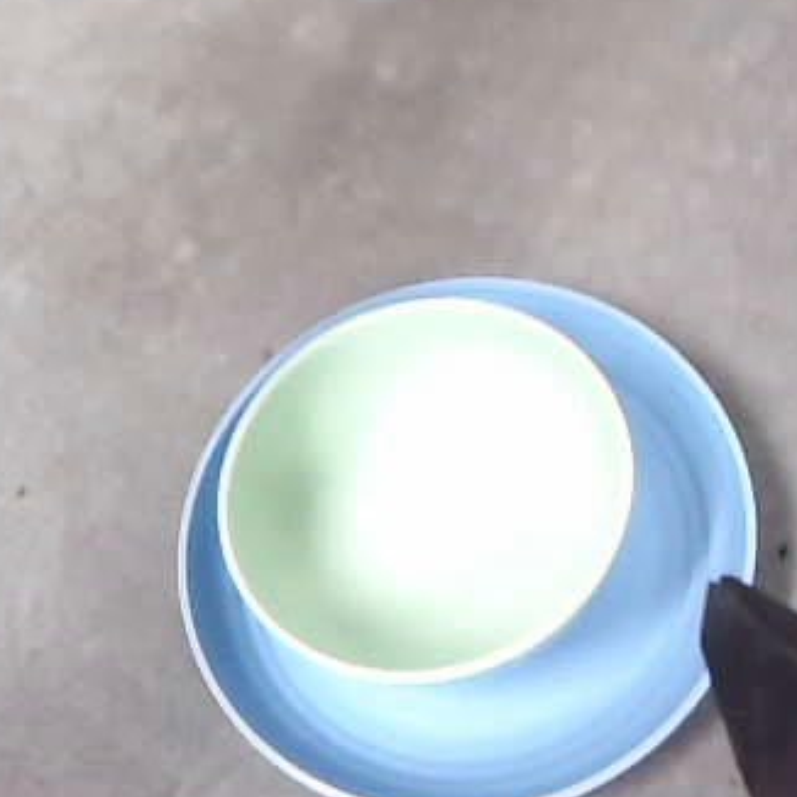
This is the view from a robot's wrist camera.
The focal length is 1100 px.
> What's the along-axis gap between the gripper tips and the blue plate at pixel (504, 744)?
18.3cm
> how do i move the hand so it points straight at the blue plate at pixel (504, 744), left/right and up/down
Right 6.6cm and down 17.6cm
